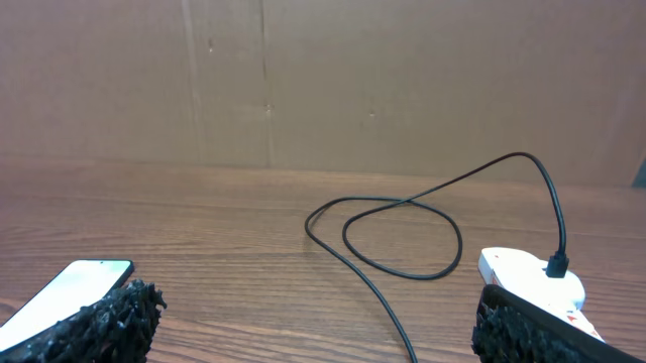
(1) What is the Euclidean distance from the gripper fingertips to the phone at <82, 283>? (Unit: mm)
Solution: My estimate: 365 mm.
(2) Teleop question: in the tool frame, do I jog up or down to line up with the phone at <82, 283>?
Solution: You'd move down.
